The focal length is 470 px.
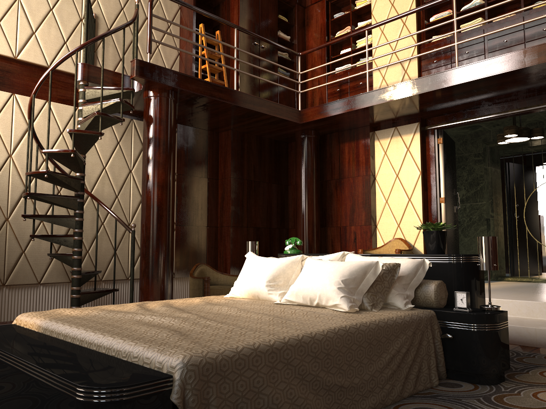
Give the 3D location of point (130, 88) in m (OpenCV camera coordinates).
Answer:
(-1.29, -1.06, 4.31)

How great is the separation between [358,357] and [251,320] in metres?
0.47

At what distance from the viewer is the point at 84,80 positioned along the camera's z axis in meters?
4.23

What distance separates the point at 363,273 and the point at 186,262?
351 centimetres

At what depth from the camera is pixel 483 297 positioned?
2817 millimetres

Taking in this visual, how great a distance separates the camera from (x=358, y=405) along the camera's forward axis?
1922 millimetres

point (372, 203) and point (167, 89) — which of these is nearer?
point (167, 89)

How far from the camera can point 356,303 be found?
94.6 inches

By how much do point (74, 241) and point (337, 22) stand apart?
465 centimetres

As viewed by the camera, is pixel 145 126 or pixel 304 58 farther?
pixel 304 58

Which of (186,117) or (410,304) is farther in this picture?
(186,117)

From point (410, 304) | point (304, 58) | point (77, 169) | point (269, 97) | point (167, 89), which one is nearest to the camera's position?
point (410, 304)

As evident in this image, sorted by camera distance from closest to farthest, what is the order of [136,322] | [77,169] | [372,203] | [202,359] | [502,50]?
1. [202,359]
2. [136,322]
3. [77,169]
4. [502,50]
5. [372,203]

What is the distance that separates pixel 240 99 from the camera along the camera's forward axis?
5.00 m

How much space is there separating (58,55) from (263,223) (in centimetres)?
307

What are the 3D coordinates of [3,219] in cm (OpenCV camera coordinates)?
(-242, 13, 426)

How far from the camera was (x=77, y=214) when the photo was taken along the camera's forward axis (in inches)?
164

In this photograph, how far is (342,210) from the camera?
5.95 m

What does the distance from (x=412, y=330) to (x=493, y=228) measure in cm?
474

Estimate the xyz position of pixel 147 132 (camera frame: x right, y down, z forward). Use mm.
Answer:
(-1170, -671, 4424)

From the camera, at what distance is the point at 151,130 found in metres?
4.41

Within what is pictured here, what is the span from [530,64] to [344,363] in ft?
10.7

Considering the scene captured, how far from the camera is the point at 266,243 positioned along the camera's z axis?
20.5ft
